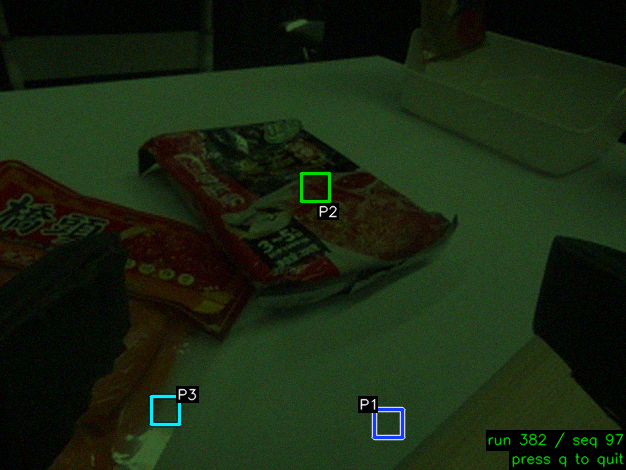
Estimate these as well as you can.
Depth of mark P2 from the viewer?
27.5 cm, roughly.
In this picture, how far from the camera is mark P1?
About 18.6 cm.
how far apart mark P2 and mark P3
About 15.9 cm, straight-line.
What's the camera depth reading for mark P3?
17.4 cm from the camera.
